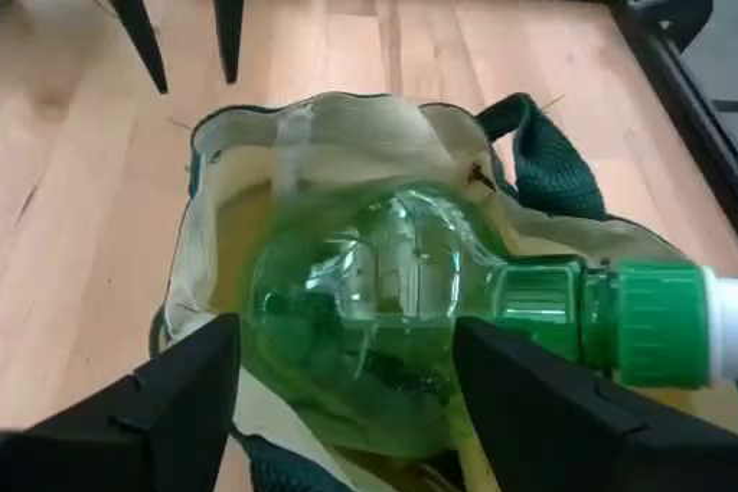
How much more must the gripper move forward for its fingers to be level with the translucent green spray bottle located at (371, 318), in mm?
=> 15 mm.
